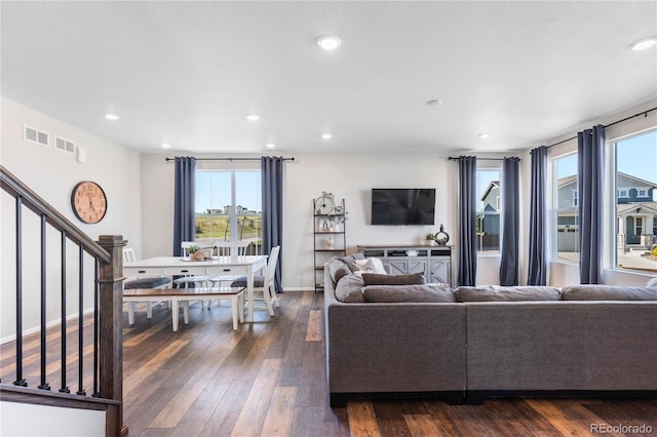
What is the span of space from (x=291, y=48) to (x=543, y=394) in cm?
299

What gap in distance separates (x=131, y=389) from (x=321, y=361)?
1.47m

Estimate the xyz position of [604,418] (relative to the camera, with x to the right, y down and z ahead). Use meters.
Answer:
(1.68, 1.21, 2.09)

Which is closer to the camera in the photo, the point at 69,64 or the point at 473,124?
the point at 69,64

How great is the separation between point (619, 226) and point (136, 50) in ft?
18.3

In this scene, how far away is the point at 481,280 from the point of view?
638cm

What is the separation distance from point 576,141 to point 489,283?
2.77 m

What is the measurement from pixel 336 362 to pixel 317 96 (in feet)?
8.38

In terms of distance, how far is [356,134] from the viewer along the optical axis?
5.05 metres

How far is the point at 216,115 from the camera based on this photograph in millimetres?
4117

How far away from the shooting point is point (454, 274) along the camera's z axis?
20.2ft

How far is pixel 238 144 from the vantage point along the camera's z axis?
18.2 feet

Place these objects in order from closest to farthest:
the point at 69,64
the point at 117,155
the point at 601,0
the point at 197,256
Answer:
the point at 601,0, the point at 69,64, the point at 197,256, the point at 117,155

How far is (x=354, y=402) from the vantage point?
232 centimetres

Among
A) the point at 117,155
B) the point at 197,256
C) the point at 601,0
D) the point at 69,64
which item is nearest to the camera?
the point at 601,0

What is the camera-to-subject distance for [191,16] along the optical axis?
218 cm

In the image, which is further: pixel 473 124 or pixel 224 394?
pixel 473 124

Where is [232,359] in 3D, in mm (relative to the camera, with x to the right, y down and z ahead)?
(-860, 1265, 3080)

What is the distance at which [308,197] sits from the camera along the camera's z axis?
6320mm

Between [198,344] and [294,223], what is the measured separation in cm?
314

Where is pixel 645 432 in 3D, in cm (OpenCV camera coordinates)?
(181, 122, 196)

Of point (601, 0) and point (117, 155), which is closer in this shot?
point (601, 0)

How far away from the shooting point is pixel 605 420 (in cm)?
207
